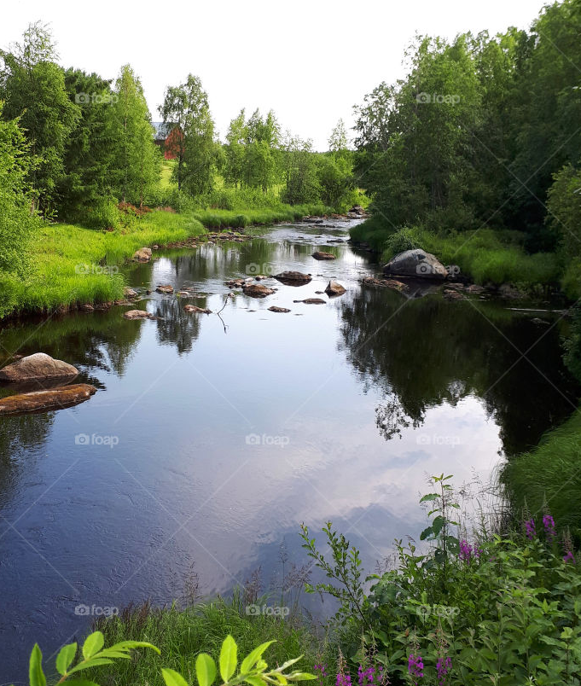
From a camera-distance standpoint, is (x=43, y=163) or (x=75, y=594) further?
(x=43, y=163)

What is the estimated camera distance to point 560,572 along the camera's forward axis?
4.79m

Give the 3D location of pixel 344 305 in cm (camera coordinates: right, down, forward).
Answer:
(226, -161, 2534)

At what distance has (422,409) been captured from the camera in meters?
14.7

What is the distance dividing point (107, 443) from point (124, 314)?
1018 cm

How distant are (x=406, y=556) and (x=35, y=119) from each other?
35975 mm

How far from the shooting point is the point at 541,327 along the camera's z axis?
22.4 m

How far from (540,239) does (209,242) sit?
2215 cm

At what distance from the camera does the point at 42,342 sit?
55.5ft

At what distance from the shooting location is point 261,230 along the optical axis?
53.2 m

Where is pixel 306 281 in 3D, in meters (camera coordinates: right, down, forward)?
(0.78, -3.12, 29.55)

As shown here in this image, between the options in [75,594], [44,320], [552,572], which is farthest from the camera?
[44,320]

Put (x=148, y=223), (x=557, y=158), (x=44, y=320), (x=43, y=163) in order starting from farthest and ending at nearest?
(x=148, y=223), (x=43, y=163), (x=557, y=158), (x=44, y=320)

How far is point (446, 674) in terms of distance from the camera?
12.0 feet

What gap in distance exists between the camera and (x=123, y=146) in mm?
40798

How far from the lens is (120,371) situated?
50.9 feet

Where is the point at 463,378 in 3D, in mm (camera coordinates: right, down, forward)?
(4849, 978, 17012)

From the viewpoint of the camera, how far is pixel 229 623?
648 cm

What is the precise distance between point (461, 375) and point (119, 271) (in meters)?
15.8

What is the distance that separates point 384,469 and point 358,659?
7.18m

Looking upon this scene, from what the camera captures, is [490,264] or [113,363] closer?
[113,363]

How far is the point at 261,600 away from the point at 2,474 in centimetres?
550

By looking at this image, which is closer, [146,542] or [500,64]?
[146,542]
